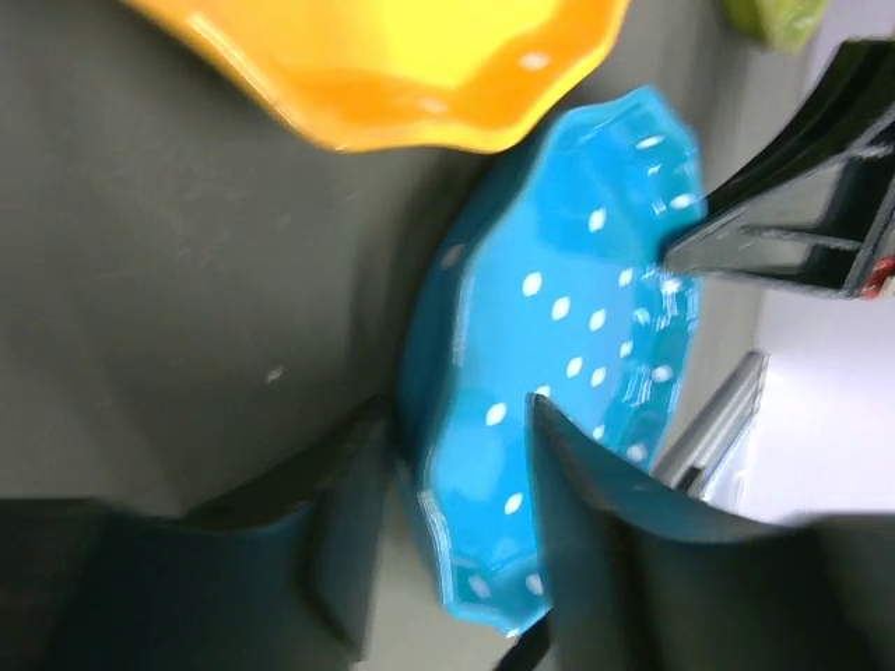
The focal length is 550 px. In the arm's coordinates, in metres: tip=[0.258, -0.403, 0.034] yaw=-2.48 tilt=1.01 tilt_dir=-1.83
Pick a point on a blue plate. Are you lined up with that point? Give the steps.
Blue plate: at (548, 299)
Where the gripper would land if it went straight down: (408, 389)
Error right in the image ≈ 0.059 m
Error up in the image ≈ 0.016 m
Image right, in the arm's axes = (cos(yaw), sin(yaw)) = (cos(-2.48), sin(-2.48)) = (-0.789, -0.614)
Image up, in the arm's axes = (-sin(yaw), cos(yaw)) = (0.614, -0.789)
Move = error right × image right + error up × image up = 0.059 × (-0.789, -0.614) + 0.016 × (0.614, -0.789) = (-0.037, -0.049) m
Target = tip + move = (0.258, -0.403) + (-0.037, -0.049) = (0.221, -0.452) m
Distance to move = √((-0.037)² + (-0.049)²) = 0.061 m
Lined up (within 0.02 m)? 0.061 ≥ 0.02, so no
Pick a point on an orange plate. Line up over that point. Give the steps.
Orange plate: at (361, 76)
Where the gripper would land if it went straight down: (408, 389)
Error right in the image ≈ -0.026 m
Error up in the image ≈ 0.081 m
Image right, in the arm's axes = (cos(yaw), sin(yaw)) = (cos(-2.48), sin(-2.48)) = (-0.789, -0.614)
Image up, in the arm's axes = (-sin(yaw), cos(yaw)) = (0.614, -0.789)
Move = error right × image right + error up × image up = -0.026 × (-0.789, -0.614) + 0.081 × (0.614, -0.789) = (0.070, -0.048) m
Target = tip + move = (0.258, -0.403) + (0.070, -0.048) = (0.328, -0.451) m
Distance to move = √(0.070² + (-0.048)²) = 0.085 m
Lined up to begin with (within 0.02 m)? 0.085 ≥ 0.02, so no
